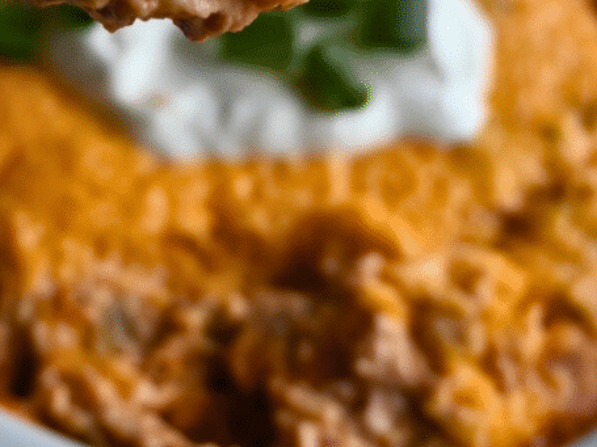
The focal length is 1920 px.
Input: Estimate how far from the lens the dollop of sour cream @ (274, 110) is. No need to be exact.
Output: roughly 12in
